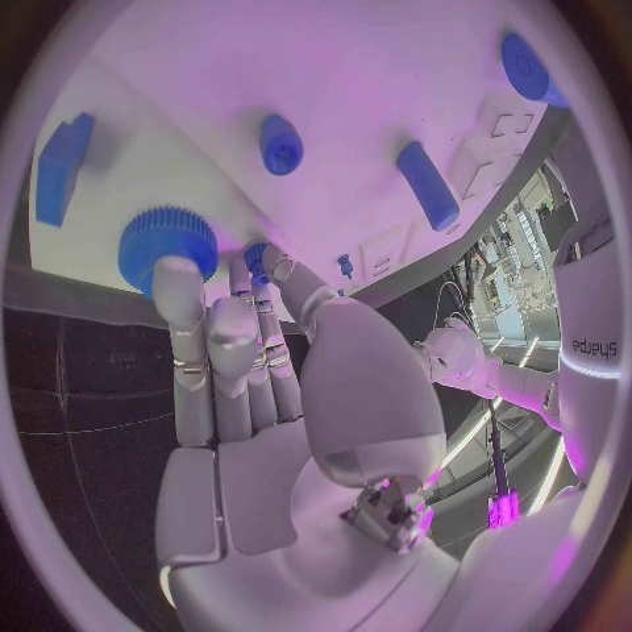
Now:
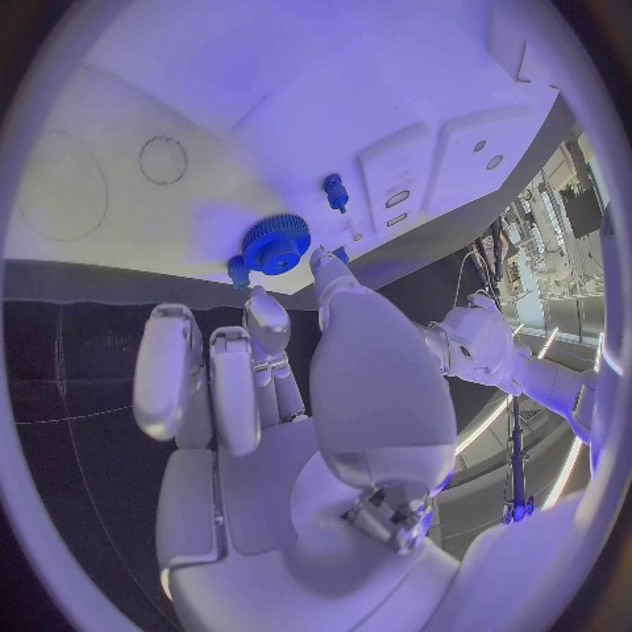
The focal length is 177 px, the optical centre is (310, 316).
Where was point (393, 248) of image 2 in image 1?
[377, 286]
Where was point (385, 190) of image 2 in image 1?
[375, 259]
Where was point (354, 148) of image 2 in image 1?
[359, 241]
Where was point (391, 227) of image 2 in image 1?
[377, 276]
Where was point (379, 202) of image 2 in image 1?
[370, 265]
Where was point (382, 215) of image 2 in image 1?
[371, 271]
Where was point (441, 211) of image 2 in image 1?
[414, 260]
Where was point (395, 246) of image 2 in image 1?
[379, 285]
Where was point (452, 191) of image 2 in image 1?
[421, 249]
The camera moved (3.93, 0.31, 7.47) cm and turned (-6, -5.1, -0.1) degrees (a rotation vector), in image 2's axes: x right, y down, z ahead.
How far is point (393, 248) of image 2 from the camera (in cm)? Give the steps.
Same point in image 1: (377, 286)
Lens distortion: too large to triangulate
Depth by eye ≈ 27.8 cm
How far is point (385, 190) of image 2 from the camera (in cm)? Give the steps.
Same point in image 1: (375, 259)
Lens distortion: too large to triangulate
Depth by eye ≈ 12.2 cm
